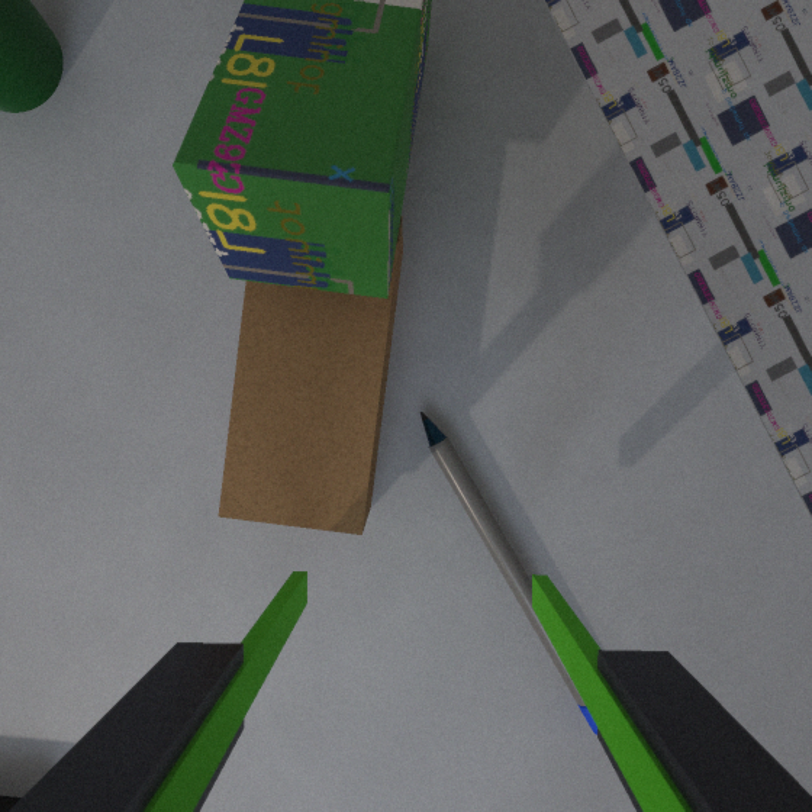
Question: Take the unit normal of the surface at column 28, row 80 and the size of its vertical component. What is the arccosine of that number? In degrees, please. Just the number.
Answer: 81

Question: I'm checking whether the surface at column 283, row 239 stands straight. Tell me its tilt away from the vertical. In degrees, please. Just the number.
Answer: 23

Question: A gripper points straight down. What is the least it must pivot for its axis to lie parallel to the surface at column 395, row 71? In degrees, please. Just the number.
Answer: 67

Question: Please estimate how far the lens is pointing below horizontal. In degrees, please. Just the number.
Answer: 89

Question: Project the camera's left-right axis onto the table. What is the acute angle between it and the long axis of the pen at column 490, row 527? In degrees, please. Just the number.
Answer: 60

